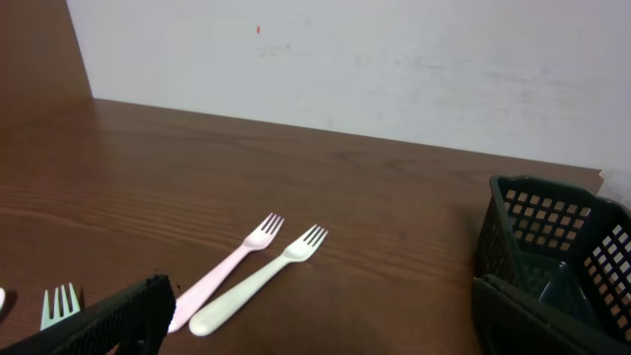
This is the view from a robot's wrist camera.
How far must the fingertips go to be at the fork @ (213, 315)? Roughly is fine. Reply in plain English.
The straight-line distance between the gripper tips and the fork @ (213, 315) is 20 centimeters.
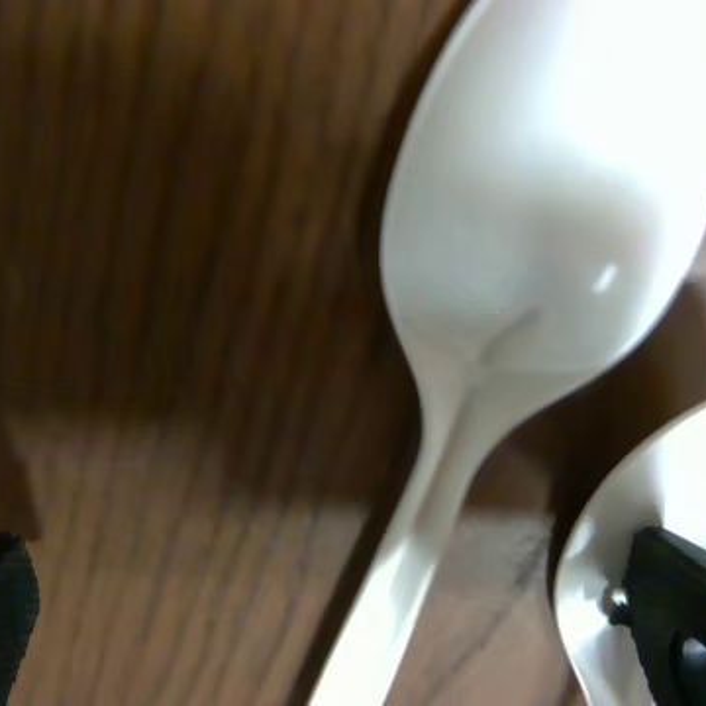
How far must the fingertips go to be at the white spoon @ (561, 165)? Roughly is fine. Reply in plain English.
The straight-line distance between the gripper tips and the white spoon @ (561, 165) is 7 centimeters.
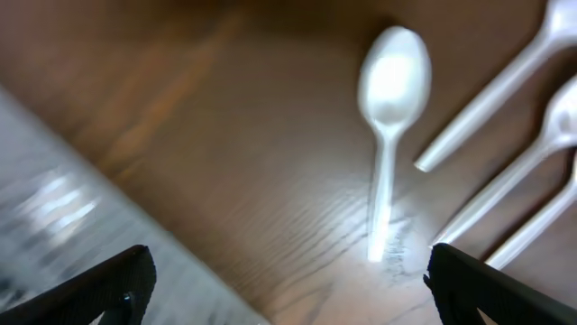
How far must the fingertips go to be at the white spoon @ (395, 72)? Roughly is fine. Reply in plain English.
The straight-line distance between the gripper tips and the white spoon @ (395, 72) is 14 centimeters.
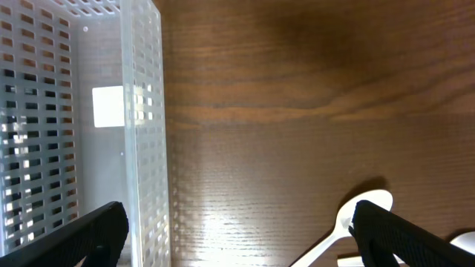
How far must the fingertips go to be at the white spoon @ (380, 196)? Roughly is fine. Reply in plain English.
The straight-line distance between the gripper tips and the white spoon @ (380, 196) is 21 centimeters.
